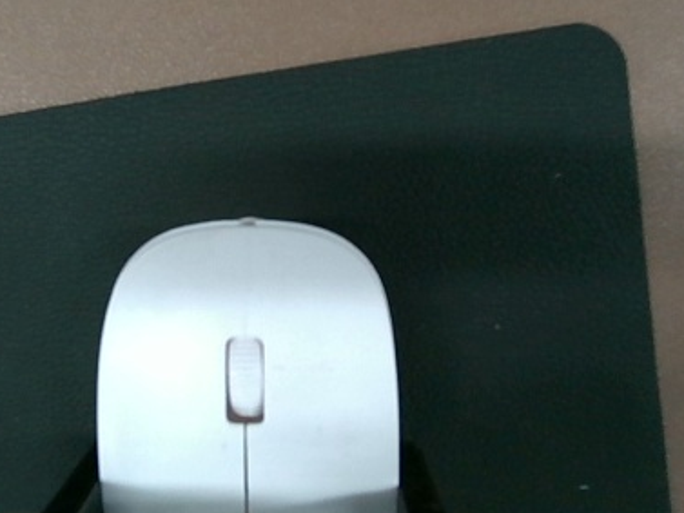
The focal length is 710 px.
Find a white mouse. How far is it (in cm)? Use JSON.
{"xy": [247, 383], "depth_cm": 12.4}
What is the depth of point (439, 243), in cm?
15.9
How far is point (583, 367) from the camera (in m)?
0.163
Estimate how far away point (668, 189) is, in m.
0.159
